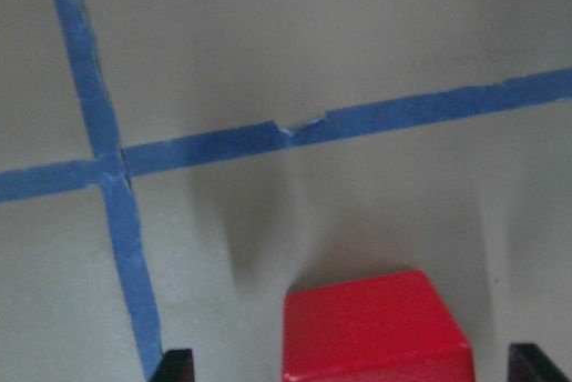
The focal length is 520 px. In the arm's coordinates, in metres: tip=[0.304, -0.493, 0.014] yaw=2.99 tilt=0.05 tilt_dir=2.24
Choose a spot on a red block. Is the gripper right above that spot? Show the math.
Red block: at (377, 354)
Spot straight below the gripper: (347, 356)
Gap right in the image ≈ 0.005 m
Gap up in the image ≈ 0.014 m
Image right, in the arm's axes = (cos(yaw), sin(yaw)) = (cos(2.99), sin(2.99)) = (-0.989, 0.151)
Image up, in the arm's axes = (-sin(yaw), cos(yaw)) = (-0.151, -0.989)
Move = gap right × image right + gap up × image up = 0.005 × (-0.989, 0.151) + 0.014 × (-0.151, -0.989) = (-0.007, -0.013) m
Target = tip + move = (0.304, -0.493) + (-0.007, -0.013) = (0.297, -0.506) m
Length of the move = √((-0.007)² + (-0.013)²) = 0.015 m
Lined up (within 0.02 m)? 0.015 < 0.02, so yes
